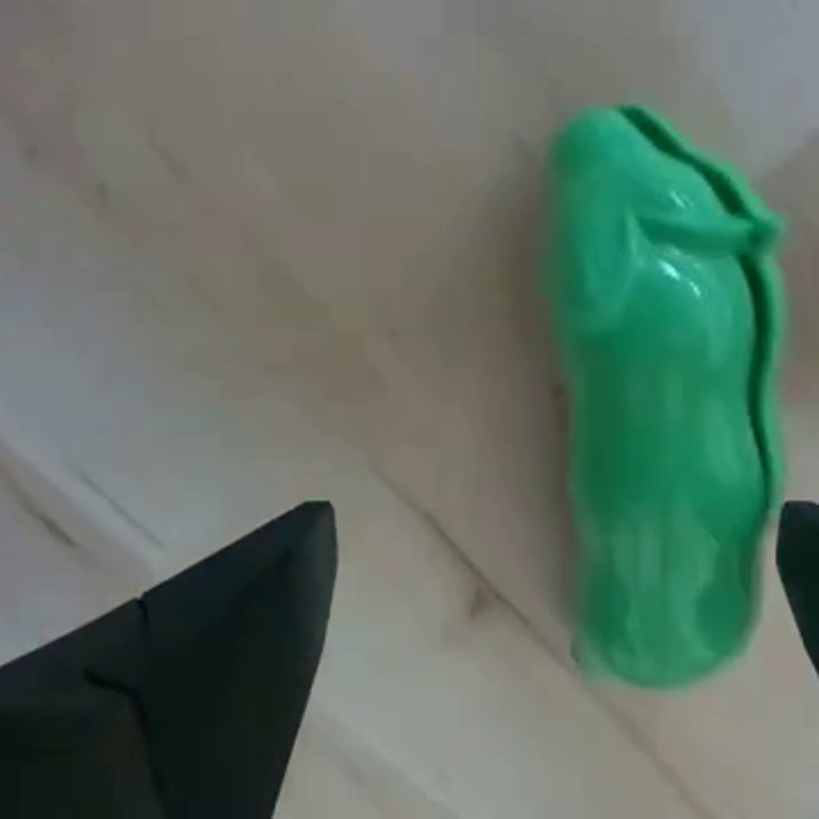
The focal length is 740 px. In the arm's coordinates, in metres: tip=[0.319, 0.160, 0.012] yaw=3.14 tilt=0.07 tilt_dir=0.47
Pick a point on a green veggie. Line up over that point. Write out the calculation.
Green veggie: at (667, 399)
Spot straight below the gripper: (580, 531)
Offset right in the picture: about 0.010 m
Offset up in the picture: about 0.024 m
Picture right, in the arm's axes = (cos(yaw), sin(yaw)) = (cos(3.14), sin(3.14)) = (-1.000, 0.002)
Picture up, in the arm's axes = (-sin(yaw), cos(yaw)) = (-0.002, -1.000)
Move = offset right * picture right + offset up * picture up = 0.010 * (-1.000, 0.002) + 0.024 * (-0.002, -1.000) = (-0.010, -0.024) m
Target = tip + move = (0.319, 0.160) + (-0.010, -0.024) = (0.309, 0.136) m
Length of the move = sqrt((-0.010)^2 + (-0.024)^2) = 0.026 m
Lined up already (within 0.02 m)? 0.026 >= 0.02, so no
